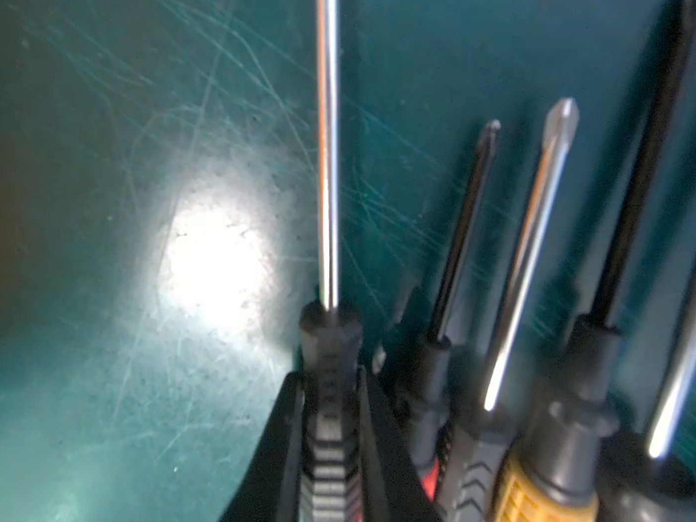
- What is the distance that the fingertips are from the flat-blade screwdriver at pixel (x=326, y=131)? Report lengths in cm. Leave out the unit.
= 7.1
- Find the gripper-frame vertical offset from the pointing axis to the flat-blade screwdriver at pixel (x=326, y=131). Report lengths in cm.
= up by 7.1
